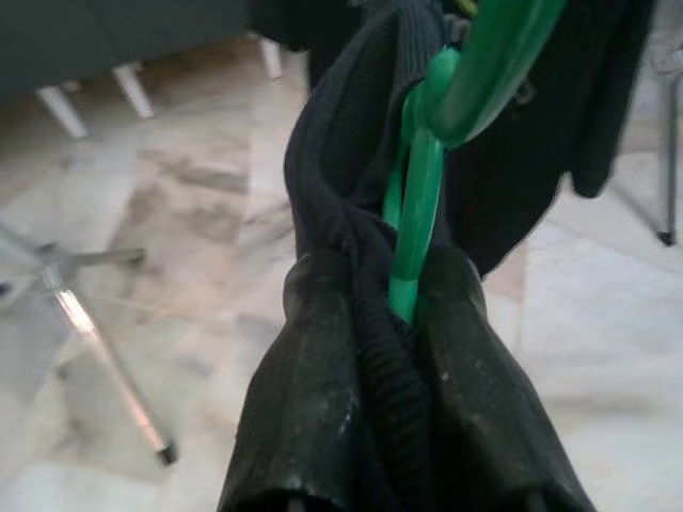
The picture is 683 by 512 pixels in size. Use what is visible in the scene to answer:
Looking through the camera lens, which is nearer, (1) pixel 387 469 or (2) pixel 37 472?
(1) pixel 387 469

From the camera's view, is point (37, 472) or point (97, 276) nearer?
point (37, 472)

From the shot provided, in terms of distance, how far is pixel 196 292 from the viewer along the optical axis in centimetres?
88.6

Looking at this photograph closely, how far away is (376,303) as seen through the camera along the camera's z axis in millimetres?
73

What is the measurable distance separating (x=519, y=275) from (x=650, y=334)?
0.833ft

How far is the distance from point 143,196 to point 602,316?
40.98 inches

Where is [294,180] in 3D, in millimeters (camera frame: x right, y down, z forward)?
(-12, -20, 111)

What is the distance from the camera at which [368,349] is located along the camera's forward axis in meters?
0.065

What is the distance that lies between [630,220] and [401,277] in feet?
3.422

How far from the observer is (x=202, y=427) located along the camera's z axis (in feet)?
2.458

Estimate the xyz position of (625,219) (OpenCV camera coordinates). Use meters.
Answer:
(0.619, -0.084, 0.918)

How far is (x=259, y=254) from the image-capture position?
3.046 ft

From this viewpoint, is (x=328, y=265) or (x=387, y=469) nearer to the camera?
(x=387, y=469)

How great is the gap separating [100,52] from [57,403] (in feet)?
2.411

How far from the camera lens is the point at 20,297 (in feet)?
2.978

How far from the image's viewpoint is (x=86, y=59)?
929 mm

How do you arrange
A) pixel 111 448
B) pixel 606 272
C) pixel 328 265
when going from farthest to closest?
pixel 606 272 → pixel 111 448 → pixel 328 265

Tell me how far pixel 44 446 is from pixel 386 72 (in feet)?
3.069

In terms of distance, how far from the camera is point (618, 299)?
0.829 metres

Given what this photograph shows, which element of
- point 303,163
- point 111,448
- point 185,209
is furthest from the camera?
point 185,209

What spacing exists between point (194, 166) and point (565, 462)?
113.2cm

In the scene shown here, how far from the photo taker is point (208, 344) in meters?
0.827

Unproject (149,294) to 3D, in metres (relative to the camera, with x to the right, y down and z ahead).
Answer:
(-0.396, 0.077, 0.890)
